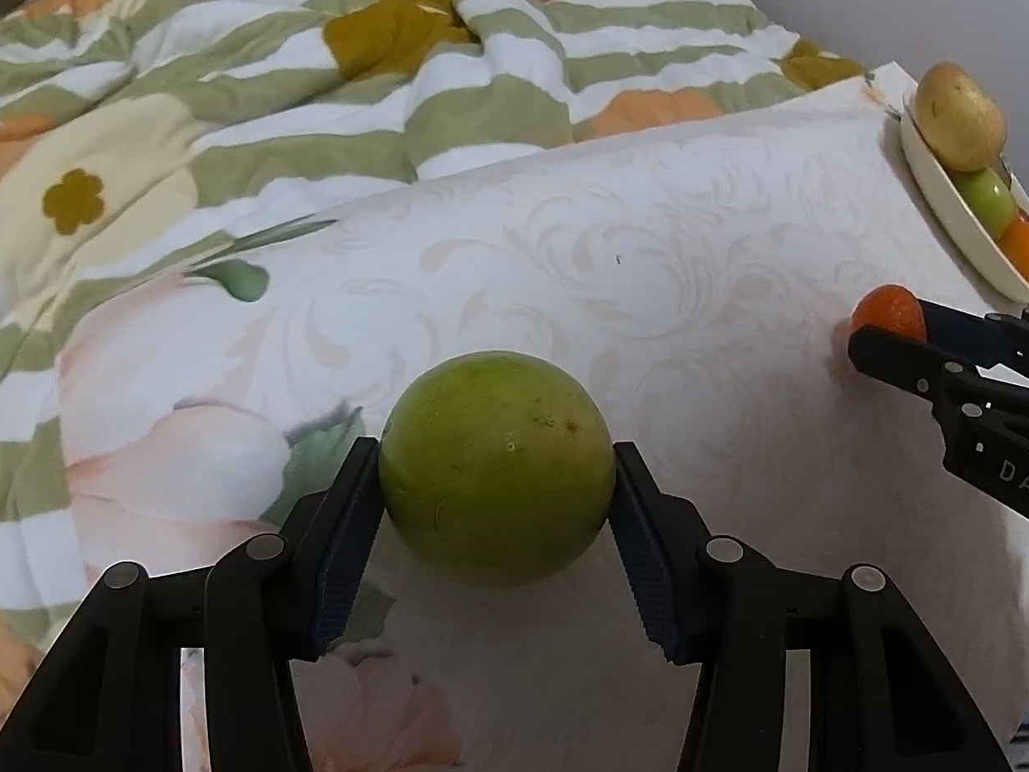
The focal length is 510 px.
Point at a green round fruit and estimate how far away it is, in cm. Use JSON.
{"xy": [498, 462], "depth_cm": 8.7}
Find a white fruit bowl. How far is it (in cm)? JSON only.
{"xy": [921, 163], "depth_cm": 23.6}
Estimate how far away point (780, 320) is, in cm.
18.2
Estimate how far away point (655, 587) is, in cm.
7.5
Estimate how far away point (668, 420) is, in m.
0.156
